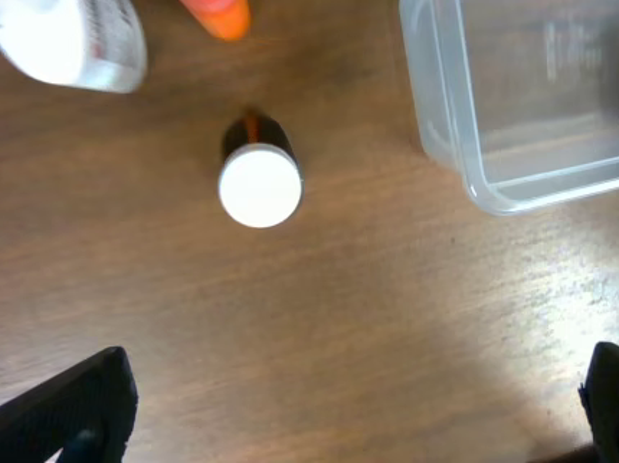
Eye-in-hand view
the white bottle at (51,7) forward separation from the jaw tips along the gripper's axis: 9.7 cm
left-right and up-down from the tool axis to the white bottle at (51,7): left 10.4 cm / up 6.3 cm
